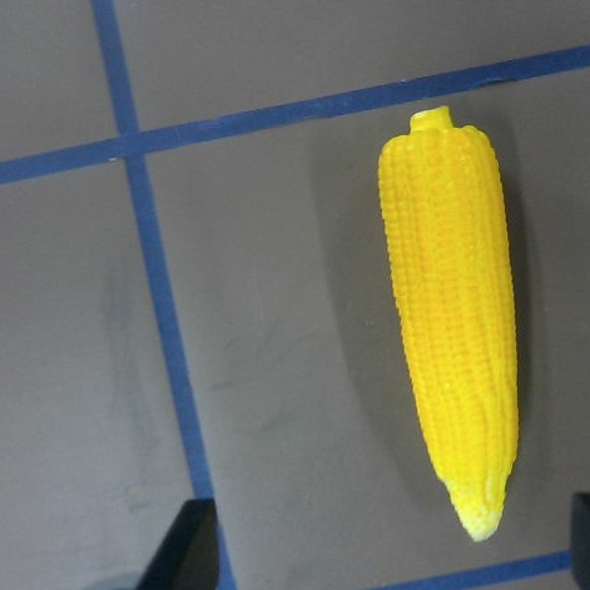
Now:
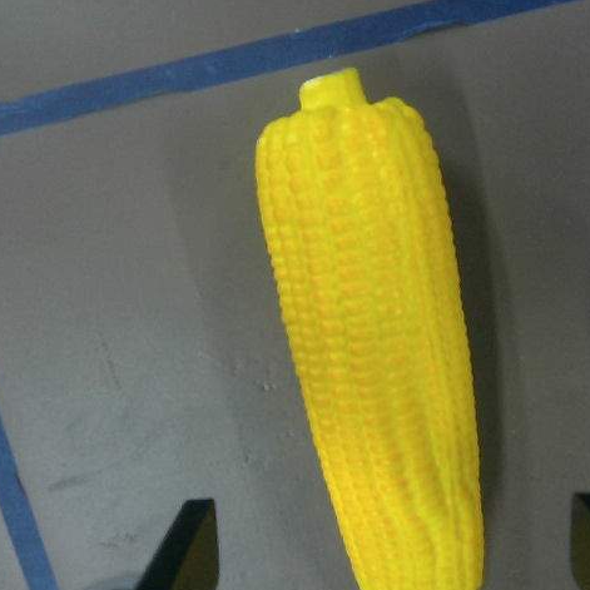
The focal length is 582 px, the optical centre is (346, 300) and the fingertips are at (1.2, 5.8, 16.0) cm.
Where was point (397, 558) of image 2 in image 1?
[462, 426]
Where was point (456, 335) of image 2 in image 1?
[506, 277]
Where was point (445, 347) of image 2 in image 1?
[500, 283]
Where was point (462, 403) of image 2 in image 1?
[509, 324]
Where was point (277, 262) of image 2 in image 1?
[392, 227]
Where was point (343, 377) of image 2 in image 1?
[433, 299]
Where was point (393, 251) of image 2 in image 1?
[471, 218]
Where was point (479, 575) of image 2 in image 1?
[515, 448]
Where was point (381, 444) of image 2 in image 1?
[456, 343]
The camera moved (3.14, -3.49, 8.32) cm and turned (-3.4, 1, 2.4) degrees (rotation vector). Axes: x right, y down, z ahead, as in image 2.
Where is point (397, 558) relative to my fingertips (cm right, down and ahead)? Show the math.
Match in image 1: (462, 426)
Lens distortion: small
Without the rotation = (462, 426) rotated by (3.4, -1, -2.4) degrees = (455, 385)
Disparity in y = 385 − 558 = -173 px
Pixels from centre = 385 − 300 = 85 px
Depth = (focal length × move down − pixels from centre × move ahead) ÷ disparity = (582 × (-3.49) − 85 × 8.32) ÷ (-173) = (-2031.18 − 707.2) ÷ (-173) = -2738.38 ÷ (-173) = 15.8 cm
Right of the camera = (x − centre x) × depth ÷ focal length = (397 − 346) × 15.8 ÷ 582 = 1.4 cm
Down from the camera = (y − centre y) × depth ÷ focal length = (558 − 300) × 15.8 ÷ 582 = 7.0 cm
Offset = (right, down, depth) − fingertips = (1.4, 7.0, 15.8) − (1.2, 5.8, 16.0) = (0.2, 1.2, -0.2) cm
Between the fingers? maybe
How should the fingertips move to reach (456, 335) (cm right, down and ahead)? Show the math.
Match in image 1: (506, 277)
Lens distortion: small
Without the rotation = (506, 277) rotated by (3.4, -1, -2.4) degrees = (494, 236)
Disparity in y = 236 − 335 = -99 px
Pixels from centre = 236 − 300 = -64 px
Depth = (focal length × move down − pixels from centre × move ahead) ÷ disparity = (582 × (-3.49) − (-64) × 8.32) ÷ (-99) = (-2031.18 − (-532.48)) ÷ (-99) = -1498.7 ÷ (-99) = 15.1 cm
Right of the camera = (x − centre x) × depth ÷ focal length = (456 − 346) × 15.1 ÷ 582 = 2.9 cm
Down from the camera = (y − centre y) × depth ÷ focal length = (335 − 300) × 15.1 ÷ 582 = 0.9 cm
Offset = (right, down, depth) − fingertips = (2.9, 0.9, 15.1) − (1.2, 5.8, 16.0) = (1.7, -4.9, -0.9) cm
Between the fingers? no
